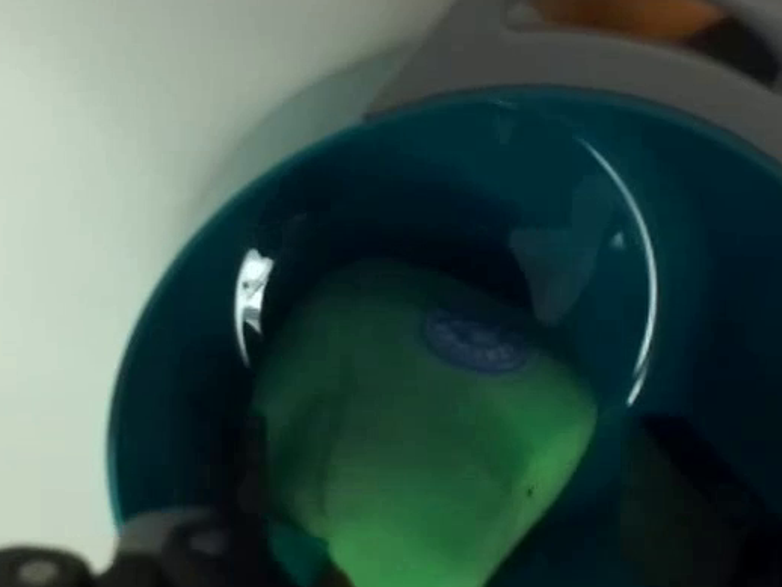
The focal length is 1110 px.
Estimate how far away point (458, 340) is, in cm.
19.4
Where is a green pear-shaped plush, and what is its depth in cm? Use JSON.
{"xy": [431, 423], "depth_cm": 18.4}
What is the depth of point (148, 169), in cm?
23.6
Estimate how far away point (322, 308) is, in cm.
20.5
